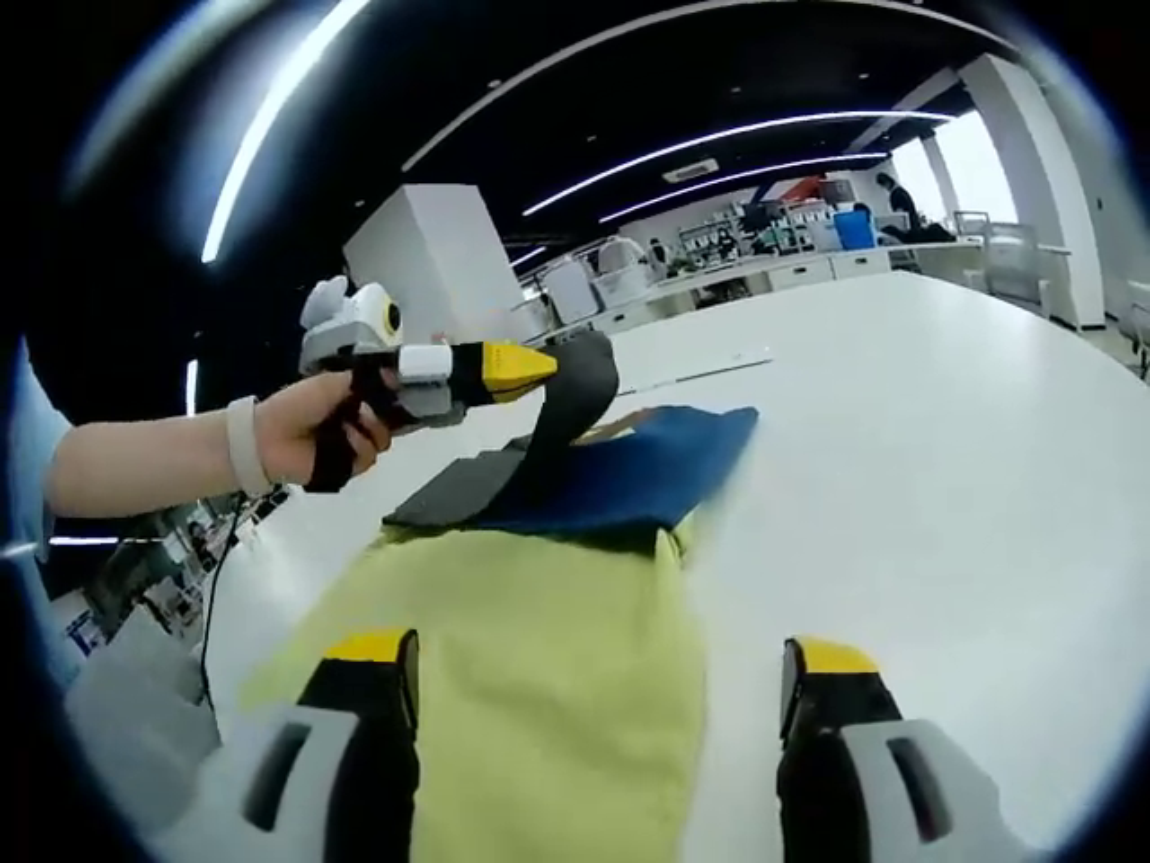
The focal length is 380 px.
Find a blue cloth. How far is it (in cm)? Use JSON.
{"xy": [644, 477], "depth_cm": 24.2}
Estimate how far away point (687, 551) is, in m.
0.178
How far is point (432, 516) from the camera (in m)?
0.329
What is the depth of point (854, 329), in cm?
37.2
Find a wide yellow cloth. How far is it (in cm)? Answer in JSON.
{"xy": [561, 651], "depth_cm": 14.7}
